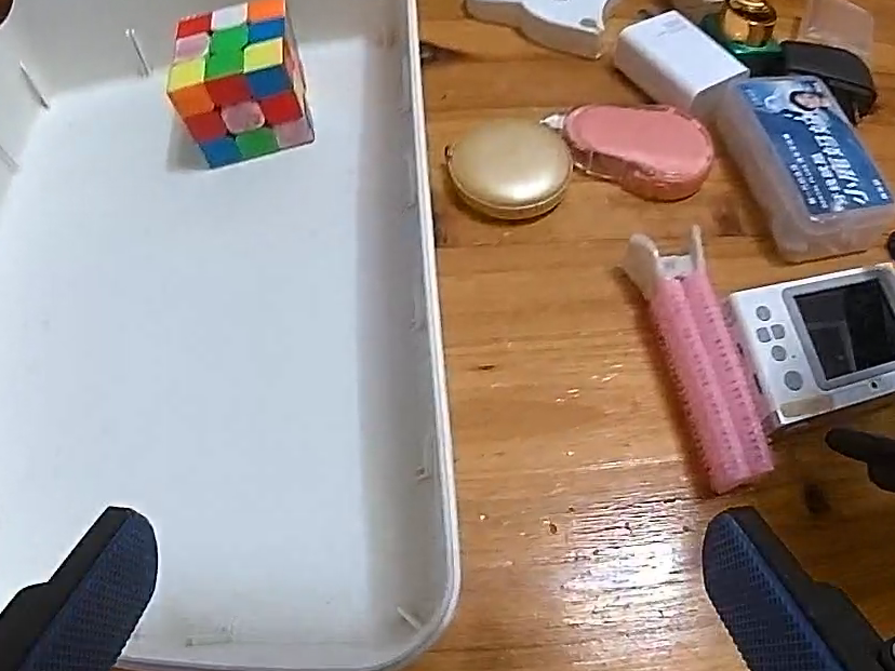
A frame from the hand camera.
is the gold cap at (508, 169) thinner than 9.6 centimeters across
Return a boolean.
true
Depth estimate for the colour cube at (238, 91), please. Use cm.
26.6 centimeters
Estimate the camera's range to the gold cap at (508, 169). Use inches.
10.8 inches
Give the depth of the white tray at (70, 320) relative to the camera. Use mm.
271 millimeters
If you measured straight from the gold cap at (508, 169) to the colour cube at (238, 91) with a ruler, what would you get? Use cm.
12.1 centimeters
